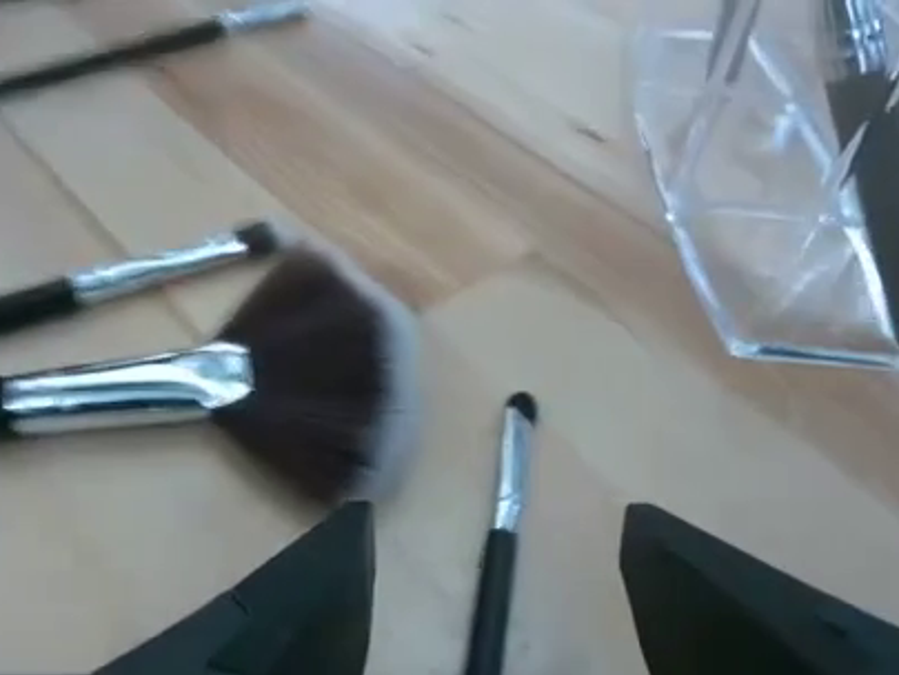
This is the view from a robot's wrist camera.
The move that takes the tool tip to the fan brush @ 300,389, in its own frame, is 3.8 centimetres left, 0.5 centimetres up and 4.7 centimetres forward.
